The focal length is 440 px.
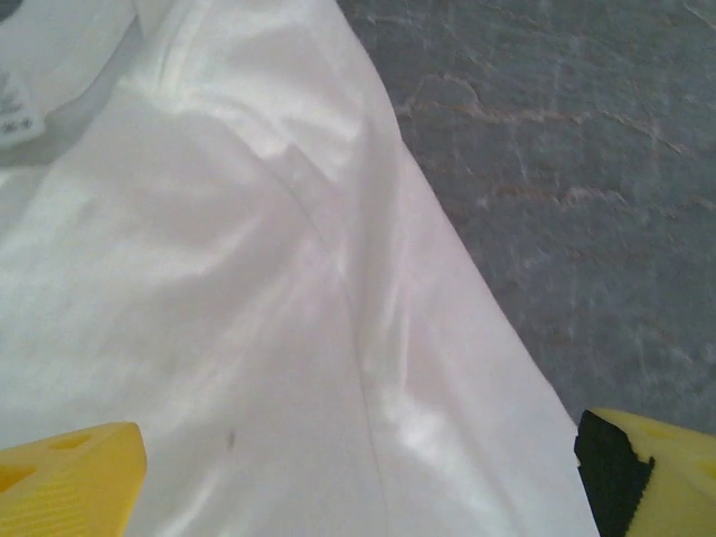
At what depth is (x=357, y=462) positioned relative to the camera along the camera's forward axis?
0.190 metres

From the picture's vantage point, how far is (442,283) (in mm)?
197

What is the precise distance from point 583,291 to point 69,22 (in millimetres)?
245

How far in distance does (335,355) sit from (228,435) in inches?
2.06

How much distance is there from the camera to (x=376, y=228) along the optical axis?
187 mm

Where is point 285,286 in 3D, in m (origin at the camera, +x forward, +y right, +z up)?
(0.177, -0.027, -0.007)

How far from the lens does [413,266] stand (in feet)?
0.633

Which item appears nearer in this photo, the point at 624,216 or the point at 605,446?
the point at 605,446

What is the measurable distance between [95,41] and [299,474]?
18.1cm

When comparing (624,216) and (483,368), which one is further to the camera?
(624,216)

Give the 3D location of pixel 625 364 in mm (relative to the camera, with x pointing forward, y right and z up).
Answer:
(233, 146, -50)

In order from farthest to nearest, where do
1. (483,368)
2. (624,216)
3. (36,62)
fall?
(624,216), (483,368), (36,62)

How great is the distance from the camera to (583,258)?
220mm

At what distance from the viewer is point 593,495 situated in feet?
0.290

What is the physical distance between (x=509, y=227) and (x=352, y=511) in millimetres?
146

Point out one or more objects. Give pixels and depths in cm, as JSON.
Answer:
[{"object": "shirt", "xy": [224, 280], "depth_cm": 17.0}]

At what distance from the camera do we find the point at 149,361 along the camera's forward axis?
0.163 m

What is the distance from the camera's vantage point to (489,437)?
209mm
